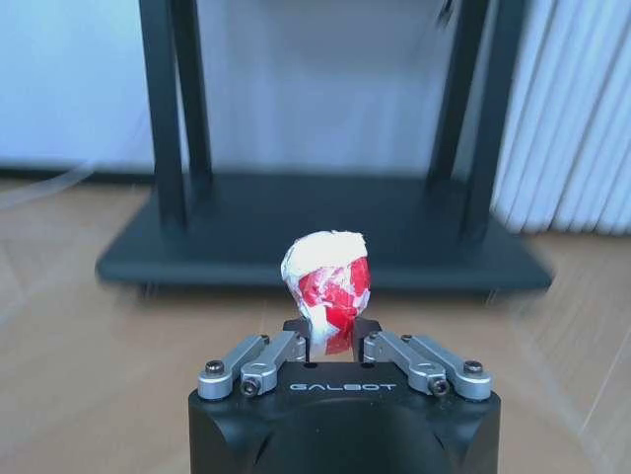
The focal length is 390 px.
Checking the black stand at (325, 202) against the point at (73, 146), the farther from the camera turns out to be the point at (73, 146).
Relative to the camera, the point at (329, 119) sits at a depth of eight hundred eighty-nine millimetres.
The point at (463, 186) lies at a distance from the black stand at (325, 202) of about three hundred nineteen millimetres.
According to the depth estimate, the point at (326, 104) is eight hundred seventy millimetres from the camera.
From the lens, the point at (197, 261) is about five hundred seventy-four millimetres away.
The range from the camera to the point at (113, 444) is four hundred seventeen millimetres.
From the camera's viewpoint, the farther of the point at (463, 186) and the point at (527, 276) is the point at (463, 186).
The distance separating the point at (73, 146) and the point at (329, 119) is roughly six hundred twenty-eight millimetres.
